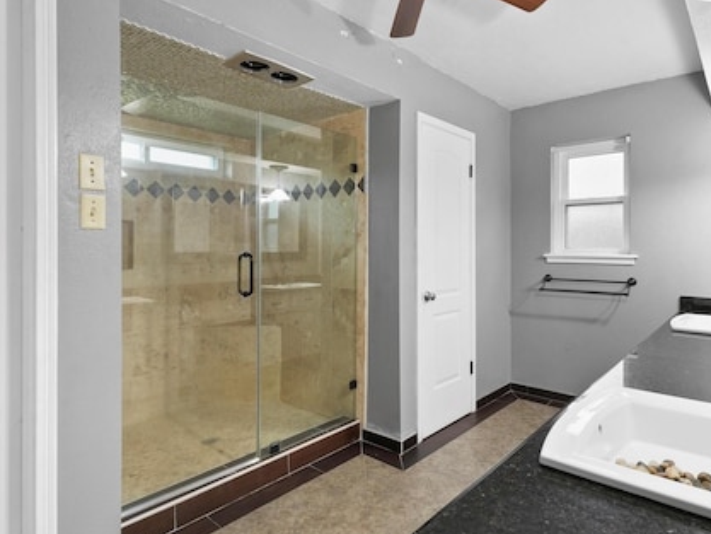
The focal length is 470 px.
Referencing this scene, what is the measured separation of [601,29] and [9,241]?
282 centimetres

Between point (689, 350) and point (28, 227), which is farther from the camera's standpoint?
point (689, 350)

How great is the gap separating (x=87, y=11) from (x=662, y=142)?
3.39 meters

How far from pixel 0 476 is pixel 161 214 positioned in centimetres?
161

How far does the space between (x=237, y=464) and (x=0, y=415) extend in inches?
53.6

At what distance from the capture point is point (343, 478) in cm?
263

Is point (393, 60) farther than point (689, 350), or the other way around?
point (393, 60)

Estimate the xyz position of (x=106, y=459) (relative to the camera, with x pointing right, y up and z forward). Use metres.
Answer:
(-0.82, -0.64, 1.67)

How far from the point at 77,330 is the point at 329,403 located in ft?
6.38

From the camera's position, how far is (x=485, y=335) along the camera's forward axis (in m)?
3.61

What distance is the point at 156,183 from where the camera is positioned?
2753 mm

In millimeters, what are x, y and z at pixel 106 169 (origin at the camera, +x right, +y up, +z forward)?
(-829, 333, 1617)

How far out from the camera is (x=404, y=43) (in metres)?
2.68

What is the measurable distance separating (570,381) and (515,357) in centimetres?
47

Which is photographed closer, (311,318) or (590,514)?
(590,514)

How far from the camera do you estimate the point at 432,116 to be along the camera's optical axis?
2997 mm

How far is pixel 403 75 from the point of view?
2.77 m

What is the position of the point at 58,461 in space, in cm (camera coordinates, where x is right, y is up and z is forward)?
(-91, -60, 155)

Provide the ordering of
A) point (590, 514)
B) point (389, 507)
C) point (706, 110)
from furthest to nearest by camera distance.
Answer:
point (706, 110)
point (389, 507)
point (590, 514)

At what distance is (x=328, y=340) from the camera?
333 centimetres

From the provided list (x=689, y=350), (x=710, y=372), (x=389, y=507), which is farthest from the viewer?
(x=389, y=507)

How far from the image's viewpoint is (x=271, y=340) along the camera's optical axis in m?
3.18

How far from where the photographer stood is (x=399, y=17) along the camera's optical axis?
187cm
